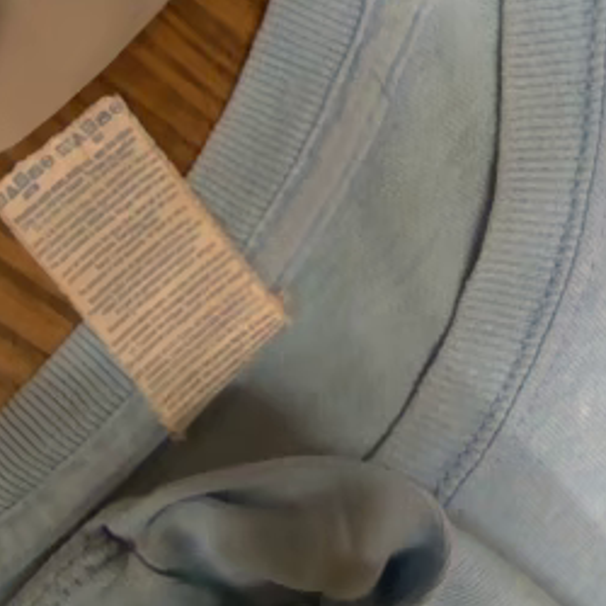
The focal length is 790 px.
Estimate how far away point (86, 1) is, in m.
0.11
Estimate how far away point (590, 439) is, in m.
0.14
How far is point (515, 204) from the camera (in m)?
0.14
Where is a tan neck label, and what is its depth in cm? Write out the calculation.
Location: (100, 207)
Edges: (49, 143), (233, 377)
Size in the image = sqrt((233 - 49)^2 + (377 - 143)^2) = 298 px
True size: about 4.8 cm
Depth = focal length * true size / size in the image = 790 * 4.8 / 298 = 12.7 cm
